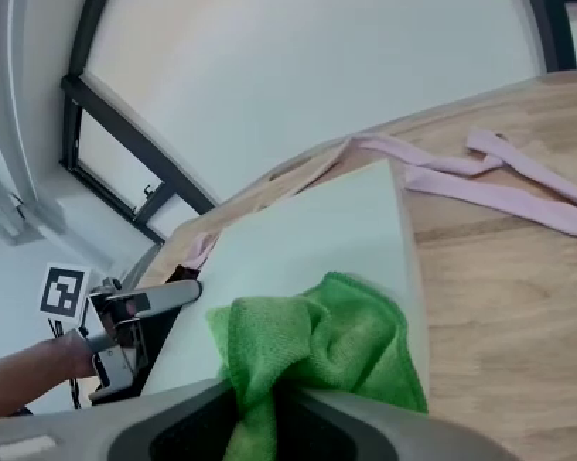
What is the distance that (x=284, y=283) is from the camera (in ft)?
0.522

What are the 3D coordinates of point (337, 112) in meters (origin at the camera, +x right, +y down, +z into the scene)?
(0.179, -0.427, 0.754)

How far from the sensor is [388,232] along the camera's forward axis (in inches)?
5.35

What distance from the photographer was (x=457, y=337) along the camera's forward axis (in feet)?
0.363

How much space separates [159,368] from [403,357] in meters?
0.228

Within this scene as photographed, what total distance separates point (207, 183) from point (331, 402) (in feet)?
4.234

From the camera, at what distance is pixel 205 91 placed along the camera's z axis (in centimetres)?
79.6

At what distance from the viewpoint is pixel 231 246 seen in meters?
0.263

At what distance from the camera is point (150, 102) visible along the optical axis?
86.6 cm

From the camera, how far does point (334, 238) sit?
0.161 metres

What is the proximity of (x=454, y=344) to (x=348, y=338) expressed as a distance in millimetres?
79

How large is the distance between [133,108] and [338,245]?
1.282 metres

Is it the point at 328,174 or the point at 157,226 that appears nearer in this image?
the point at 328,174

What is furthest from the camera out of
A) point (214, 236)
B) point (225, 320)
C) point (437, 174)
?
point (214, 236)

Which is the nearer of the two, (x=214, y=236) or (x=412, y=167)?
(x=412, y=167)

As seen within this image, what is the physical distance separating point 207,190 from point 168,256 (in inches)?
26.70

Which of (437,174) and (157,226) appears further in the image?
(157,226)

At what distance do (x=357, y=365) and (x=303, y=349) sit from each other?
0.031 metres

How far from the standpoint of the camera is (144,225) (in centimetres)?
172.9

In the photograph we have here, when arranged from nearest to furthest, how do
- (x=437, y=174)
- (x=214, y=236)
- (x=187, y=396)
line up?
(x=187, y=396) < (x=437, y=174) < (x=214, y=236)

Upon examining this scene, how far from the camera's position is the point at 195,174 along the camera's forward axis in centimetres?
117.5

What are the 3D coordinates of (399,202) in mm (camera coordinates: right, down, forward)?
(81, -22, 154)

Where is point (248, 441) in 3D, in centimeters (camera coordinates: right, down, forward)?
(-1.6, 9.6, 6.8)
